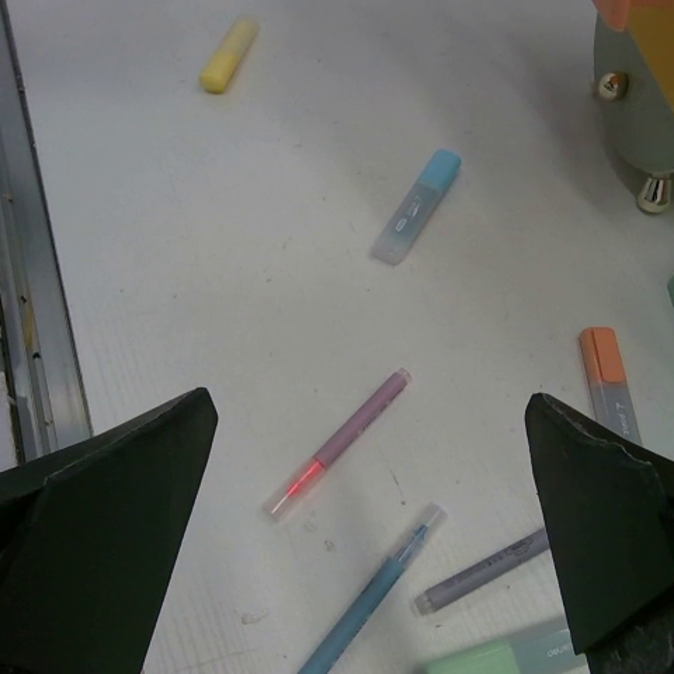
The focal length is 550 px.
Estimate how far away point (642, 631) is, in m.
0.085
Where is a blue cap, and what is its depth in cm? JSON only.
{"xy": [440, 172], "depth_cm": 43.8}
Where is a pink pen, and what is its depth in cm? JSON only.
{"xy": [318, 464], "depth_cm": 32.2}
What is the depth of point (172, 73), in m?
0.513
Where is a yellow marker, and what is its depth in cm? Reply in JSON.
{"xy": [221, 66], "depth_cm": 49.7}
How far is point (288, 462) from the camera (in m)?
0.328
